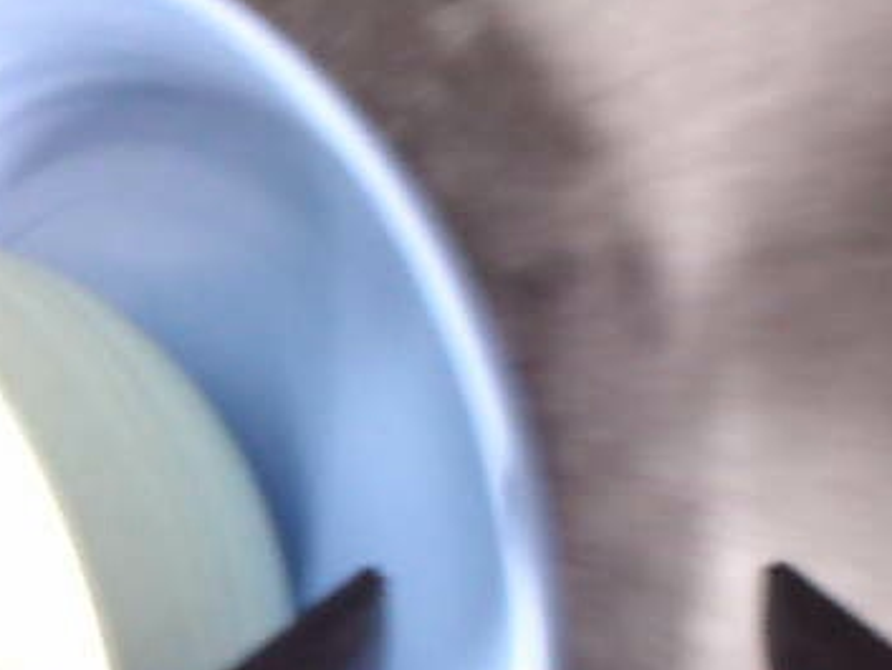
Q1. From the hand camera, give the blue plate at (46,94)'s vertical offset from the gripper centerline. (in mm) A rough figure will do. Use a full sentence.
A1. In the tool frame, the blue plate's up/down displacement from the approach line is 39 millimetres up.

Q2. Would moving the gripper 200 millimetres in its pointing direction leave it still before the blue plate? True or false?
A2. False.

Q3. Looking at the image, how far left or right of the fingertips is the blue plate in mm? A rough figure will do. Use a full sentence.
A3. Measured sideways from the fingers, the position of the blue plate is 91 millimetres to the left.

